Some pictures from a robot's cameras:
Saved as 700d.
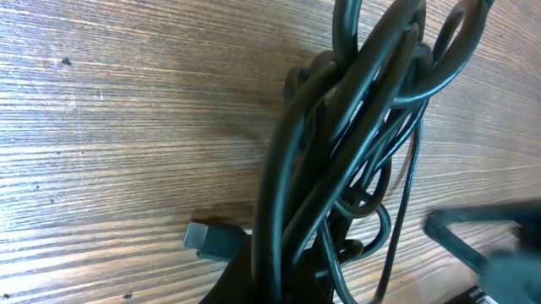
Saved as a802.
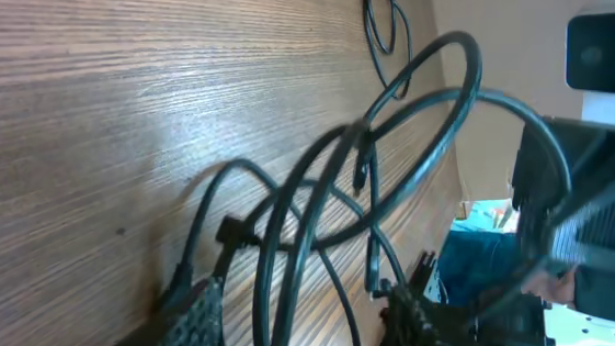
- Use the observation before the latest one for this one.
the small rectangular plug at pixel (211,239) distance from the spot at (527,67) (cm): 39.3
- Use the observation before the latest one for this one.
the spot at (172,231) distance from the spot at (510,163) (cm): 45.0
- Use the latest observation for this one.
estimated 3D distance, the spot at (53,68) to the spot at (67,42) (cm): 1.5
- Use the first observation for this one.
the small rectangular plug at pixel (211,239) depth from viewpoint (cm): 14.9
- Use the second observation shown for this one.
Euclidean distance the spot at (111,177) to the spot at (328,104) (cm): 23.7
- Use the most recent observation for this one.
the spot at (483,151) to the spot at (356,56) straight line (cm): 58.2
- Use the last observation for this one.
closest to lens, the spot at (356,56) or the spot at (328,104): spot at (328,104)
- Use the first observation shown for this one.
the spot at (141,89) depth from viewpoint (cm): 12.1
